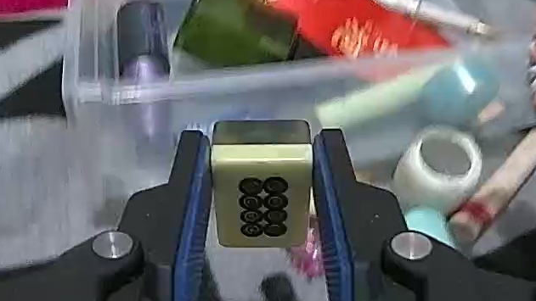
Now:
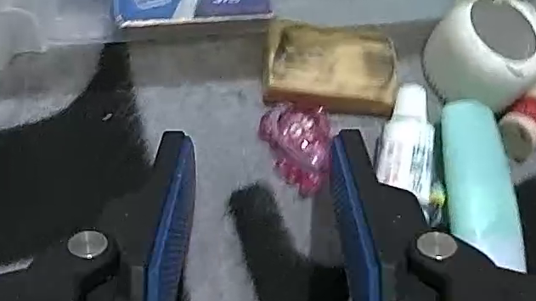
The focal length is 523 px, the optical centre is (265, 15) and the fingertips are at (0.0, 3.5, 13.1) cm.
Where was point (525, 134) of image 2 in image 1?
[467, 229]
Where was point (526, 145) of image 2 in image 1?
[469, 237]
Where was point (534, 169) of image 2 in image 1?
[479, 252]
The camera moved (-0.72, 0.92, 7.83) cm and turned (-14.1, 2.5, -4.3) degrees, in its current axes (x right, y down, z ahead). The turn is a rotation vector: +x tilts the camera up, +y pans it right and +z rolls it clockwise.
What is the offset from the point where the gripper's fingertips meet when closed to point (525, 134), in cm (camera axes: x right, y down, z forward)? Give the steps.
Same point in image 1: (467, 229)
Lens distortion: significant, but it mostly cancels in the depth
Without the rotation = (467, 229) rotated by (14.1, -2.5, 4.3) degrees = (418, 100)
Disparity in x = 418 − 525 = -107 px
Pixels from centre = 418 − 265 = 153 px
Depth = (focal length × move right − pixels from centre × move ahead) / disparity = (523 × (-0.72) − 153 × 7.83) / (-107) = (-376.56 − 1197.99) / (-107) = -1574.55 / (-107) = 14.7 cm
Right of the camera ≈ 8.1 cm
Down from the camera ≈ 3.8 cm
From the fingertips = (right, down, depth) − fingertips = (8.1, 3.8, 14.7) − (0.0, 3.5, 13.1) = (8.1, 0.3, 1.6) cm
Between the fingers? no
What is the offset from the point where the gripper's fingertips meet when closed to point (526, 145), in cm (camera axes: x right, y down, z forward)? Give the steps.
Same point in image 1: (469, 237)
Lens distortion: significant, but it mostly cancels in the depth
Without the rotation = (469, 237) rotated by (14.1, -2.5, 4.3) degrees = (419, 107)
Disparity in x = 419 − 526 = -107 px
Pixels from centre = 419 − 265 = 154 px
Depth = (focal length × move right − pixels from centre × move ahead) / disparity = (523 × (-0.72) − 154 × 7.83) / (-107) = (-376.56 − 1205.82) / (-107) = -1582.38 / (-107) = 14.8 cm
Right of the camera ≈ 8.3 cm
Down from the camera ≈ 4.2 cm
From the fingertips = (right, down, depth) − fingertips = (8.3, 4.2, 14.8) − (0.0, 3.5, 13.1) = (8.3, 0.7, 1.7) cm
Between the fingers? no
